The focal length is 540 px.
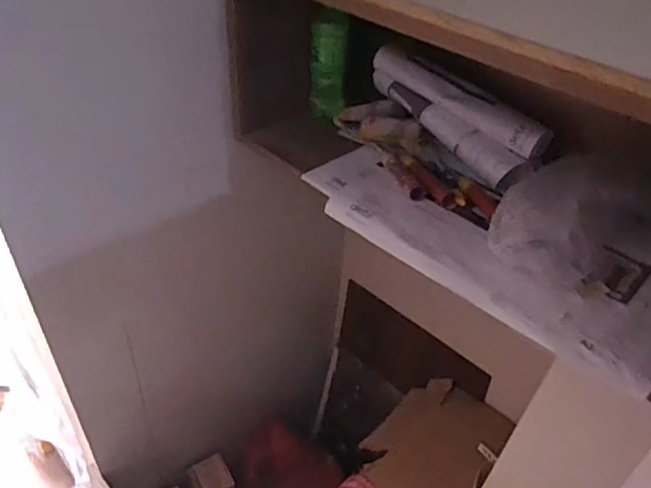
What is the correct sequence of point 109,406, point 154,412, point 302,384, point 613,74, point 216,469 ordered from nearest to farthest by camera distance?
1. point 613,74
2. point 109,406
3. point 154,412
4. point 216,469
5. point 302,384

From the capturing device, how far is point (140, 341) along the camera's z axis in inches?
43.00

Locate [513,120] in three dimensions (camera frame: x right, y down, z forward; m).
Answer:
(0.286, -0.187, 0.826)

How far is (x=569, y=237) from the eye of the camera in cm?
68.4

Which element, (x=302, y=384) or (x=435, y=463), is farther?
(x=302, y=384)

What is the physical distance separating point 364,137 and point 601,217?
1.345ft

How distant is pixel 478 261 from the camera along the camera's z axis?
2.364ft

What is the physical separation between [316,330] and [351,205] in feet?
2.86

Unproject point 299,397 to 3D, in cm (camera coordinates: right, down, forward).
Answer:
(-7.8, 46.7, 165.9)

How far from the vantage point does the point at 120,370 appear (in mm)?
1070

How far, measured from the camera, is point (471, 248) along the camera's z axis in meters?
0.73

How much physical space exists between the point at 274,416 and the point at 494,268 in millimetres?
1078

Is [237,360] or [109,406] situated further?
[237,360]

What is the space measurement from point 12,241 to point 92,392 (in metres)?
0.39

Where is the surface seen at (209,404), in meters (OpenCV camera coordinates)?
(-0.306, 0.425, 1.438)

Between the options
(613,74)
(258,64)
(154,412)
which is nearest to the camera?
(613,74)

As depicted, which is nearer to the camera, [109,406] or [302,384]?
[109,406]

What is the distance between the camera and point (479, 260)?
720 millimetres

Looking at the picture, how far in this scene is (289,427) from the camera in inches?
64.77

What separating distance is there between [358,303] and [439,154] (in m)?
0.76

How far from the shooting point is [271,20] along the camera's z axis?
89.0cm

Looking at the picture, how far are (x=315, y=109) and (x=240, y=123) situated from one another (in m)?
0.15

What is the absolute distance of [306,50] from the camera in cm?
92.3
